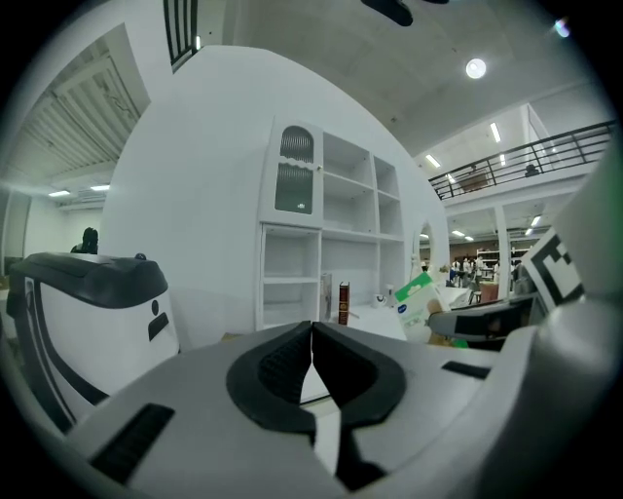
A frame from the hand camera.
Question: distance between point x=416, y=187 and point x=290, y=146? Report lengths in millimetres. A rough figure will do. Format: JSON
Answer: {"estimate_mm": 1810}

Question: Which is nearer to us in this shot, point x=421, y=182 or point x=188, y=268? Format: JSON
Answer: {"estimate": "point x=188, y=268"}

Question: Distance of point x=416, y=187 from the lens? Report lengths in millimetres. A rough figure will do. Format: JSON
Answer: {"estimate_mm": 1634}

Question: Say the depth of point x=290, y=146. Report lengths in millimetres. A rough figure will do. Format: JSON
Answer: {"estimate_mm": 681}

Question: Please compute the straight-line distance between point x=399, y=287 and point x=188, y=268. Report lengths in millimetres. A rough figure will do. Format: JSON
Answer: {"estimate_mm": 1434}

